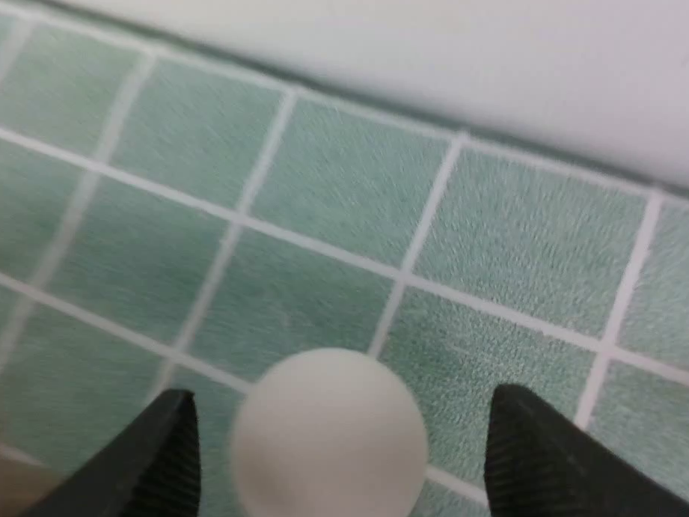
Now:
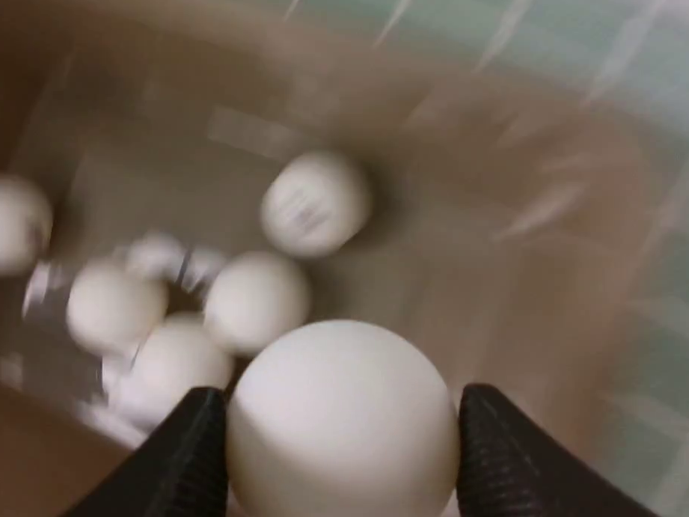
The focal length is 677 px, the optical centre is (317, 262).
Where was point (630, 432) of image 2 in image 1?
out of view
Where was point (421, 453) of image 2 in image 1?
moved
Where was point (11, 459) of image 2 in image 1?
out of view
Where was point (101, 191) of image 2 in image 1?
out of view
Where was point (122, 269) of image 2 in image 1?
out of view
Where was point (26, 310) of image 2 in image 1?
out of view
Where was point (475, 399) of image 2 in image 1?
on the gripper
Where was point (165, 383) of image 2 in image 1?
out of view
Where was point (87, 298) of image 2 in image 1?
out of view
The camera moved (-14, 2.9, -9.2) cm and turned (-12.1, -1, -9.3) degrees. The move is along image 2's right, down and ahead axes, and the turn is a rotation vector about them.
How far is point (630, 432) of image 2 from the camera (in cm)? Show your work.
In image 1: out of view, so can't triangulate
Depth by eye ~ 26.0 cm
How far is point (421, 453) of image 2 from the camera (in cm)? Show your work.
In image 1: it moved, so can't triangulate
Depth by eye ~ 10.3 cm
